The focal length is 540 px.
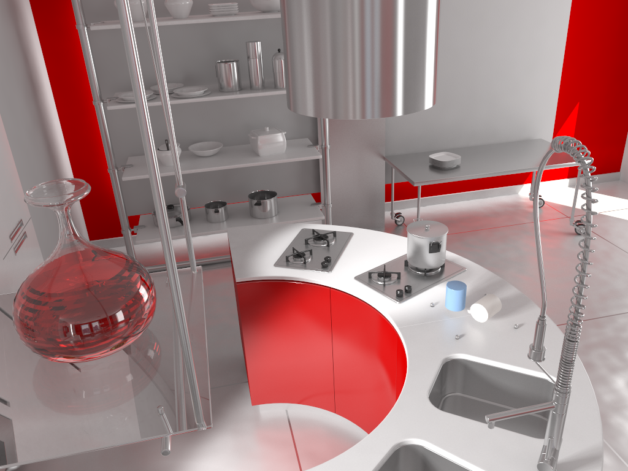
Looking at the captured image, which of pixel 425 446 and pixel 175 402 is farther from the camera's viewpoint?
pixel 425 446

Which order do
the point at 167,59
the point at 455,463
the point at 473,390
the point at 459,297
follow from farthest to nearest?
the point at 167,59 → the point at 459,297 → the point at 473,390 → the point at 455,463

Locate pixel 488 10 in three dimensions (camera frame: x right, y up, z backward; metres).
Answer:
(1.46, 1.89, -4.56)

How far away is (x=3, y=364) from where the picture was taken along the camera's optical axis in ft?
2.79

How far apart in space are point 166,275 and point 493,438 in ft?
3.69

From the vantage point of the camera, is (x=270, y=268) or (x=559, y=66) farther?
(x=559, y=66)

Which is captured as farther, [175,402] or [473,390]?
[473,390]

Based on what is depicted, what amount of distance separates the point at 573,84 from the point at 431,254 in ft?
12.6

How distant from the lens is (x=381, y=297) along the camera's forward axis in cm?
237

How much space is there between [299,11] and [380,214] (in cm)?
318

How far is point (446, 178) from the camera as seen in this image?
4262 millimetres

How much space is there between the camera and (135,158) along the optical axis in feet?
14.2

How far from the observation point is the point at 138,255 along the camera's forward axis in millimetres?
4833

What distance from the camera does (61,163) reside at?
435 centimetres

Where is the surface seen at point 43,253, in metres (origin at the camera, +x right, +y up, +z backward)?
(-1.80, -0.12, -3.62)

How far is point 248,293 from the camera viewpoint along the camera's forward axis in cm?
263

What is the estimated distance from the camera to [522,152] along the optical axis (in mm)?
4758

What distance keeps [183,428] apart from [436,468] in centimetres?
116

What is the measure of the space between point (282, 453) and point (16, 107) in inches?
106

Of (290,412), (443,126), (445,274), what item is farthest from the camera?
(443,126)

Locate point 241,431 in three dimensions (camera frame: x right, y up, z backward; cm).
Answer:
(-38, -104, -288)

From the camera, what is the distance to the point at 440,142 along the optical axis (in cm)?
497

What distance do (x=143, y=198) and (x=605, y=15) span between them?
15.0 feet
